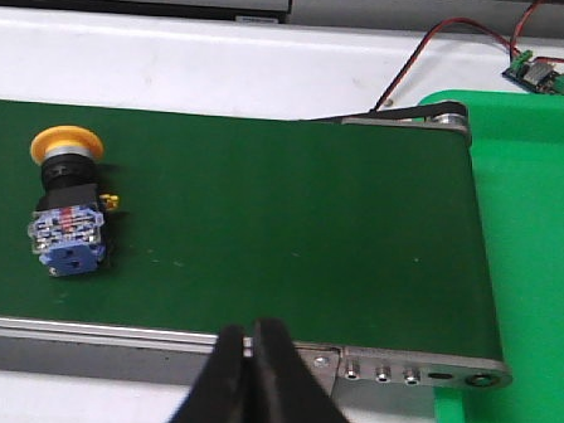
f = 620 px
(1) Could you estimate how far the point at (x=495, y=408) is from the camera?
Solution: 35.2cm
(2) Could you estimate how far the point at (x=110, y=234) is from the camera?
Solution: 33.3cm
(3) Could you estimate how far the point at (x=127, y=251) is from the camera?
Solution: 32.7cm
(4) Could you estimate how far the point at (x=96, y=58) is from the camera?
Solution: 51.4cm
(5) Could you estimate how far the point at (x=108, y=150) is from the camera?
Solution: 36.7cm
(6) Could you estimate how far the point at (x=117, y=399) is from the camera?
Solution: 34.9cm
(7) Tell me the distance from the camera to the point at (x=505, y=373).
Solution: 30.0cm
